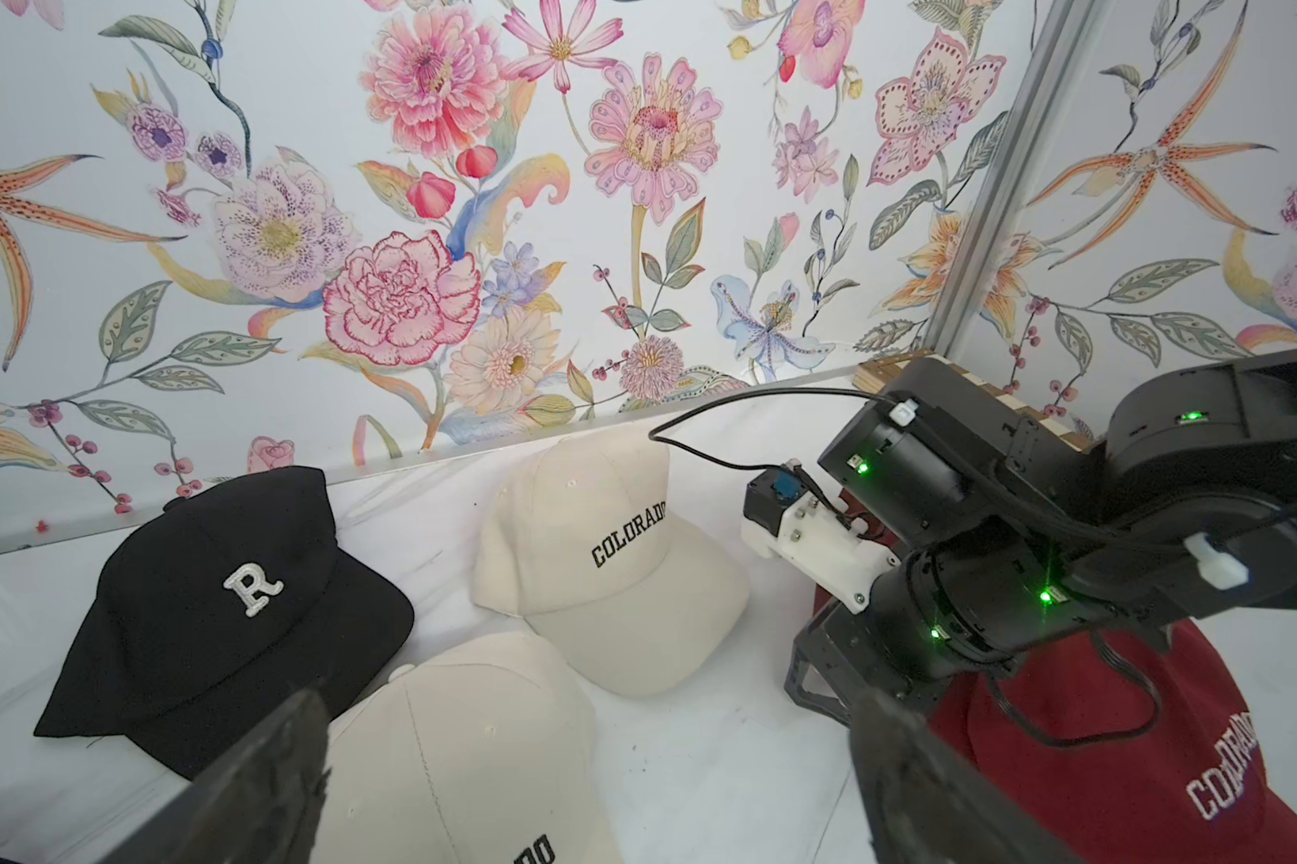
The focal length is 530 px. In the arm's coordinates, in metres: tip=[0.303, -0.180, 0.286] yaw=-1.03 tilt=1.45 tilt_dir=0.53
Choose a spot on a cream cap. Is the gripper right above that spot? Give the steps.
Cream cap: pixel (464, 780)
Where the gripper would land: below the picture
Error right in the picture ≈ -0.055 m
Error up in the picture ≈ 0.067 m
Picture right, in the arm's axes = (cos(yaw), sin(yaw)) = (cos(-1.03), sin(-1.03)) = (0.515, -0.857)
Picture up, in the arm's axes = (-sin(yaw), cos(yaw)) = (0.857, 0.515)
Move = error right × picture right + error up × picture up = -0.055 × (0.515, -0.857) + 0.067 × (0.857, 0.515) = (0.029, 0.082) m
New position = tip + move = (0.303, -0.180) + (0.029, 0.082) = (0.332, -0.098) m
Distance to move = √(0.029² + 0.082²) = 0.087 m
Lined up (within 0.02 m)? 0.087 ≥ 0.02, so no
